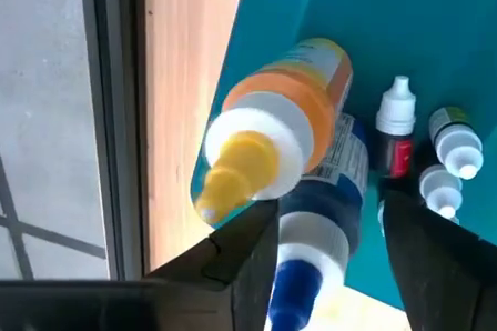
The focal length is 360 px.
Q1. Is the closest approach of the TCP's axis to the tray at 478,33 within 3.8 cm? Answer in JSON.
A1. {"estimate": false}

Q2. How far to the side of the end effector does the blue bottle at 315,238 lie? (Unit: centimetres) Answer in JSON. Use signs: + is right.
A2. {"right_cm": -0.6}

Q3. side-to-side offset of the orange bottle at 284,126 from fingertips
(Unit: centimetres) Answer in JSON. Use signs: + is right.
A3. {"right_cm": -1.5}

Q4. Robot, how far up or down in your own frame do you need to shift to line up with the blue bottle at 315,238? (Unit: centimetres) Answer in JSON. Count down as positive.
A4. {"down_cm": 0.6}

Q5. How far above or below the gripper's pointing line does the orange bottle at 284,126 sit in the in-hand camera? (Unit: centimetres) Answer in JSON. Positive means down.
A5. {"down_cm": -2.9}

